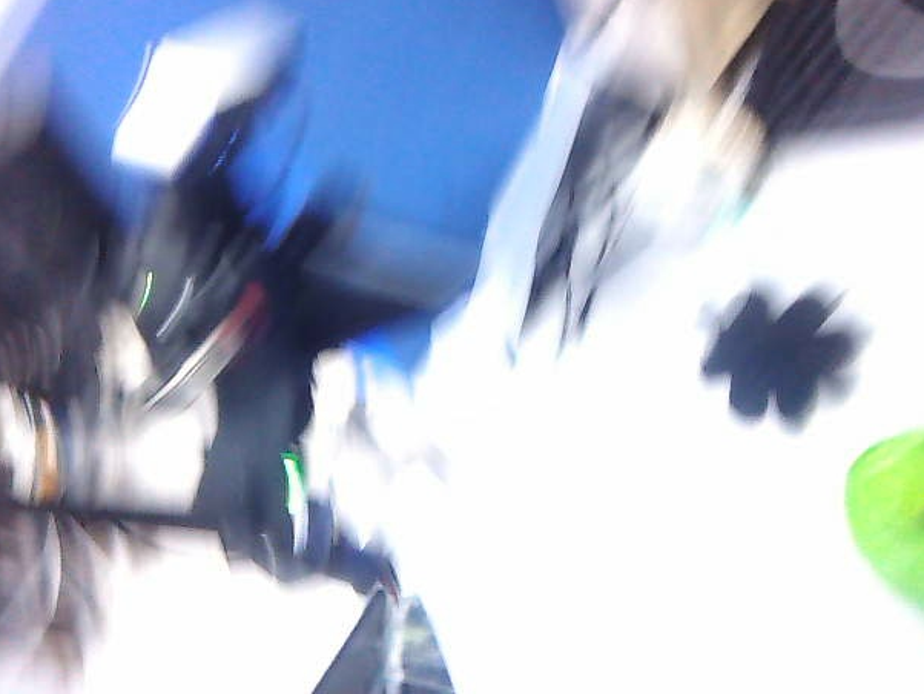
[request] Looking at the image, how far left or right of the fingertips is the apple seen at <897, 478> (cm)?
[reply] right by 17.1
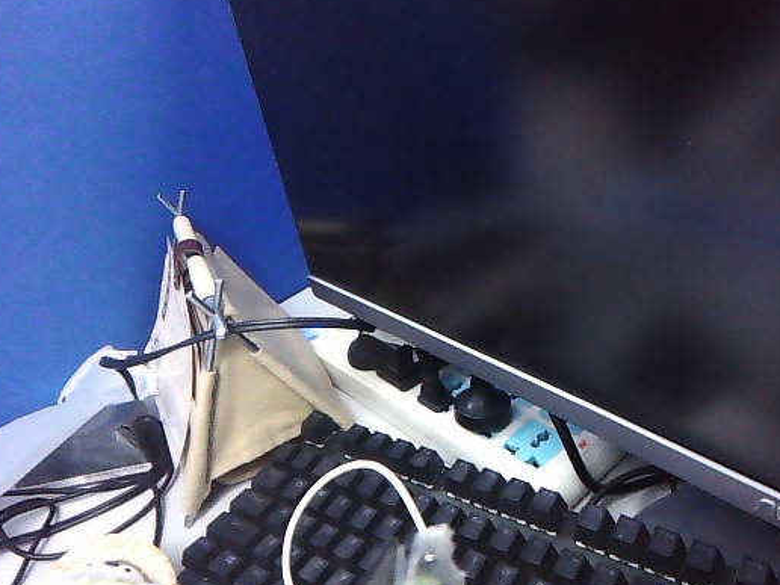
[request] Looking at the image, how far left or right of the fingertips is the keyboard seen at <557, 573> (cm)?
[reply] right by 4.9
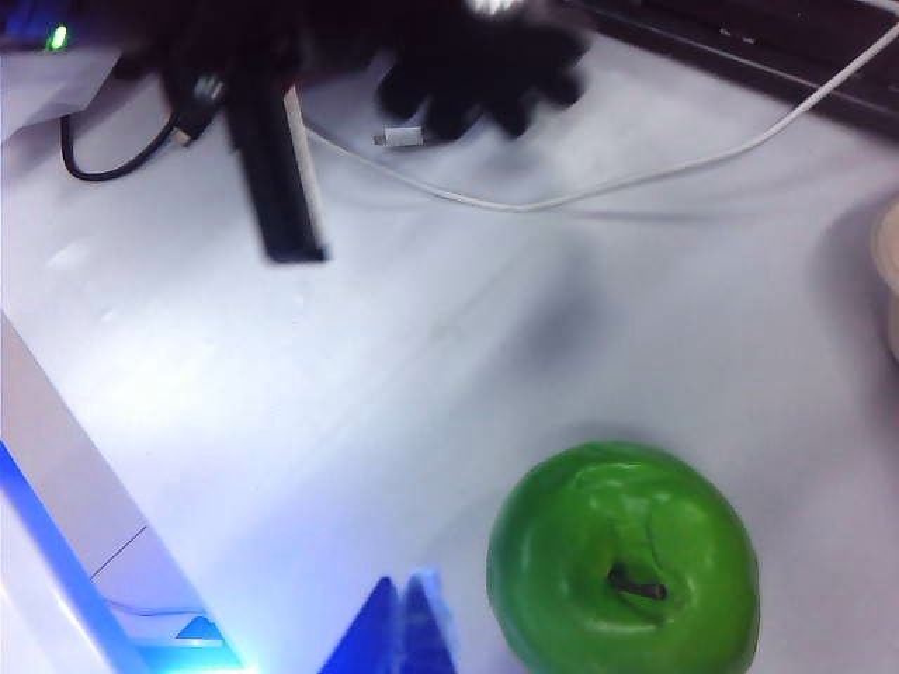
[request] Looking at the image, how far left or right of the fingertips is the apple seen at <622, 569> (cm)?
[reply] right by 5.4
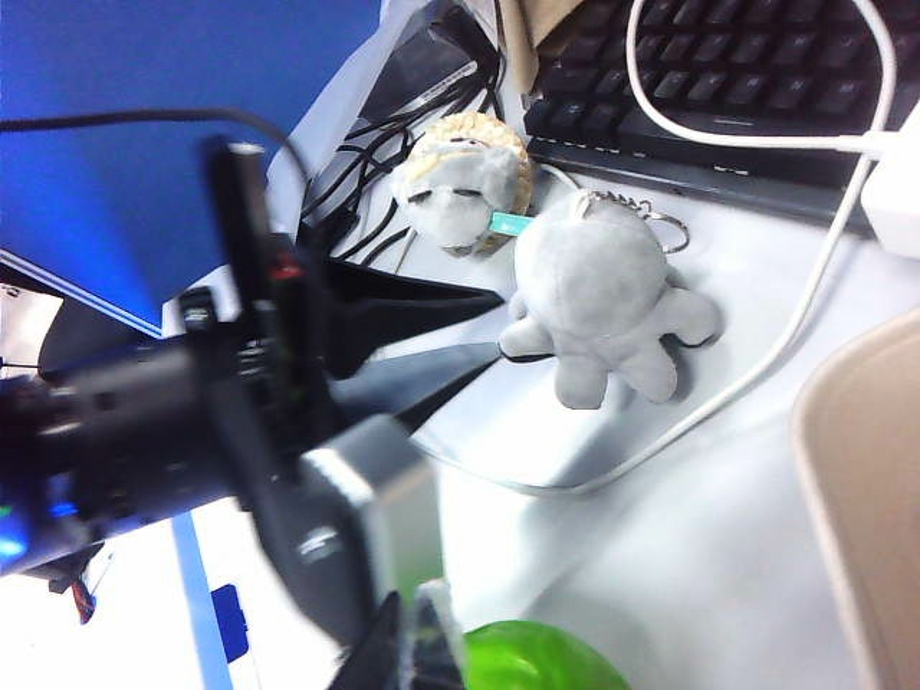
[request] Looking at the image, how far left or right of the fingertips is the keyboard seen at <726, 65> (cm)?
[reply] right by 11.1
